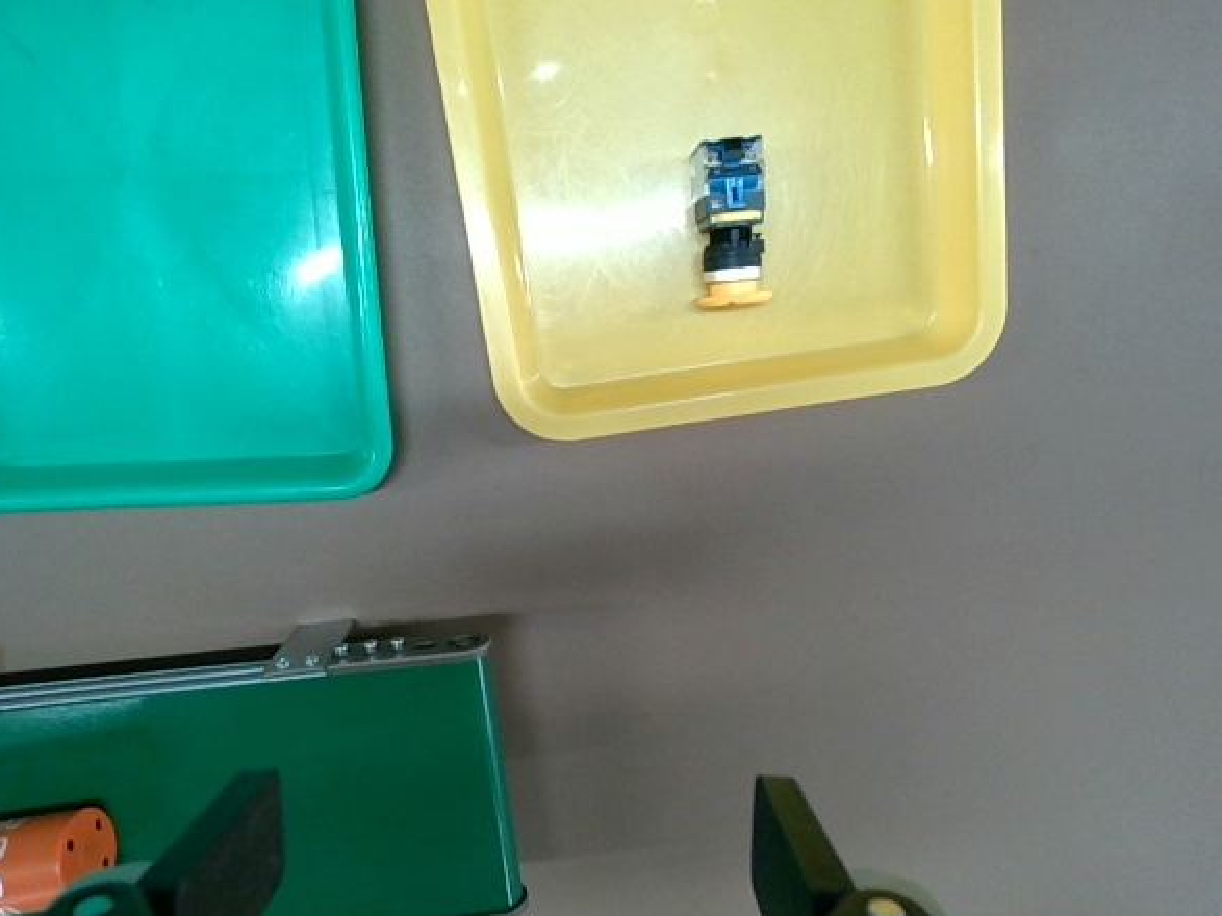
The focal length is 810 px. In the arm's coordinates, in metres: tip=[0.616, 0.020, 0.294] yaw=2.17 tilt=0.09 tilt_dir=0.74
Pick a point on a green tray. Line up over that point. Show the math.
Green tray: pixel (144, 327)
Where the gripper would land: (547, 502)
Gap right in the image ≈ -0.215 m
Gap up in the image ≈ 0.101 m
Image right, in the arm's axes = (cos(yaw), sin(yaw)) = (cos(2.17), sin(2.17)) = (-0.564, 0.826)
Image up, in the arm's axes = (-sin(yaw), cos(yaw)) = (-0.826, -0.564)
Move = gap right · image right + gap up · image up = -0.215 · (-0.564, 0.826) + 0.101 · (-0.826, -0.564) = (0.038, -0.235) m
Target = tip + move = (0.616, 0.020) + (0.038, -0.235) = (0.654, -0.215) m
Distance to move = √(0.038² + (-0.235)²) = 0.238 m
Lined up to begin with (within 0.02 m)? 0.238 ≥ 0.02, so no
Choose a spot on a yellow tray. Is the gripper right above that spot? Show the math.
Yellow tray: pixel (583, 103)
Where the gripper would land: (547, 502)
Gap right in the image ≈ 0.023 m
Gap up in the image ≈ 0.209 m
Image right, in the arm's axes = (cos(yaw), sin(yaw)) = (cos(2.17), sin(2.17)) = (-0.564, 0.826)
Image up, in the arm's axes = (-sin(yaw), cos(yaw)) = (-0.826, -0.564)
Move = gap right · image right + gap up · image up = 0.023 · (-0.564, 0.826) + 0.209 · (-0.826, -0.564) = (-0.186, -0.099) m
Target = tip + move = (0.616, 0.020) + (-0.186, -0.099) = (0.430, -0.079) m
Distance to move = √((-0.186)² + (-0.099)²) = 0.211 m
Lined up (within 0.02 m)? 0.211 ≥ 0.02, so no
